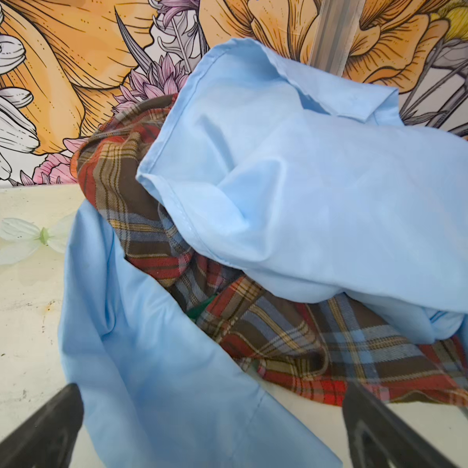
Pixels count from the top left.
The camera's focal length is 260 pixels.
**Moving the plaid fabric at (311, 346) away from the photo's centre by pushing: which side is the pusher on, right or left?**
Left.

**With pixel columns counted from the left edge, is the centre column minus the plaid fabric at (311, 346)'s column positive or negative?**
Negative.

